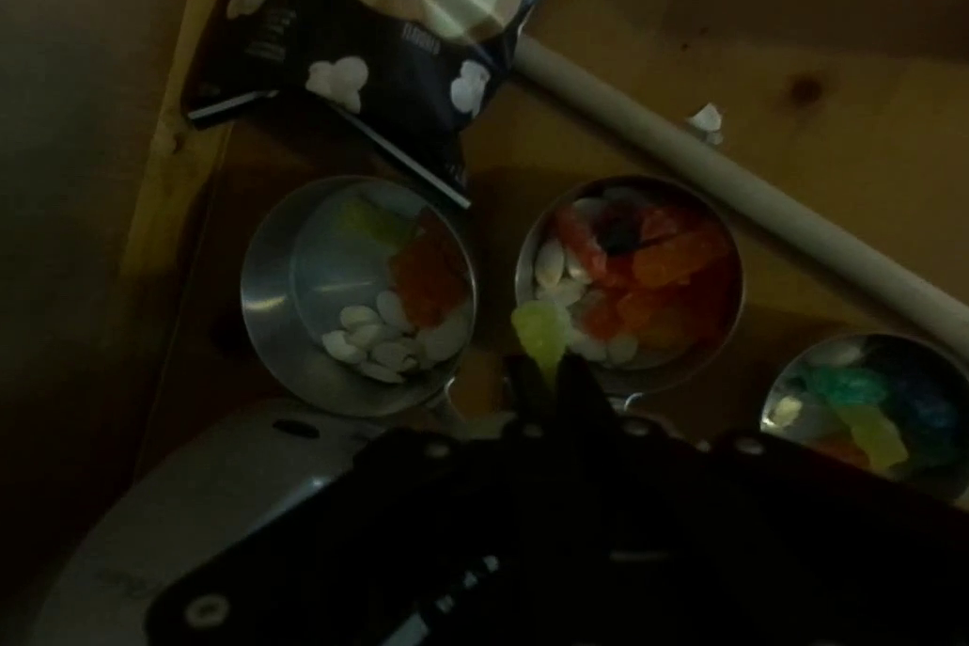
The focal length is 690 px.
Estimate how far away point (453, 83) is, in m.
0.214
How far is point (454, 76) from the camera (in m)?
0.214
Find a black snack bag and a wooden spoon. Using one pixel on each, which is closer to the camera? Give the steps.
Black snack bag: at (383, 73), depth ~ 21.0 cm
Wooden spoon: at (665, 138), depth ~ 23.1 cm
Comparison: 21.0 < 23.1
Closer to the camera: black snack bag
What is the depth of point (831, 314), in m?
0.229
